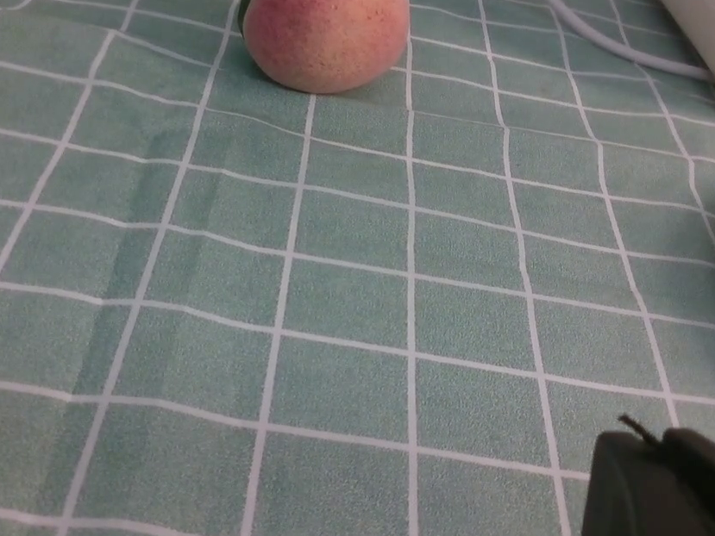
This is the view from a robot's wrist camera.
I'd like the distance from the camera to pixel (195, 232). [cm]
28 centimeters
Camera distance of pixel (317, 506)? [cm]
22 centimeters
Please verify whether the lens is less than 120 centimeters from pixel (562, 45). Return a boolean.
true
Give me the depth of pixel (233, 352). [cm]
25 centimeters
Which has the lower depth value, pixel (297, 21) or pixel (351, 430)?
pixel (351, 430)
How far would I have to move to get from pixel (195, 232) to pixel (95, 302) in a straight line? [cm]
5 centimeters
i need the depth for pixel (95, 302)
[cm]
24 centimeters
